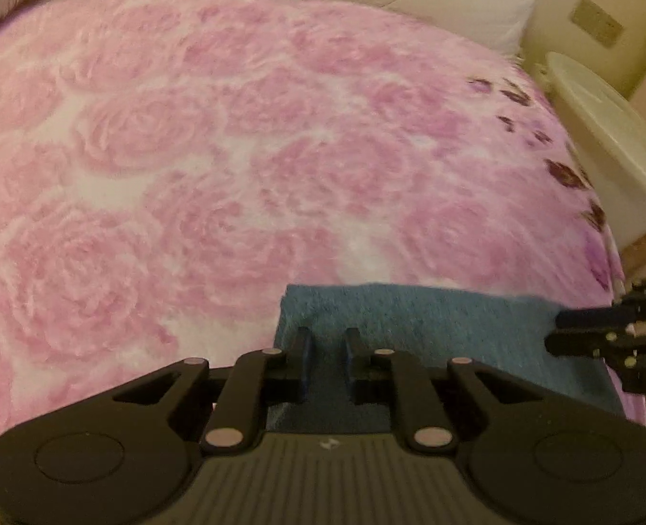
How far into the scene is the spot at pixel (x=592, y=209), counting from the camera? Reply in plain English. The depth of the spot at pixel (x=592, y=209) is 0.311 meters.
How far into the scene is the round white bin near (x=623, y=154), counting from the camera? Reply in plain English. The depth of the round white bin near (x=623, y=154) is 0.404 meters.
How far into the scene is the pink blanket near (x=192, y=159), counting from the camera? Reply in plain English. The depth of the pink blanket near (x=192, y=159) is 0.256 meters.
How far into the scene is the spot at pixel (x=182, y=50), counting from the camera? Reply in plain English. The depth of the spot at pixel (x=182, y=50) is 0.321 meters.
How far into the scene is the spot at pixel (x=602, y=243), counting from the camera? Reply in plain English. The depth of the spot at pixel (x=602, y=243) is 0.289 meters.
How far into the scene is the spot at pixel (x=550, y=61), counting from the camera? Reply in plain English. The depth of the spot at pixel (x=550, y=61) is 0.507 meters.
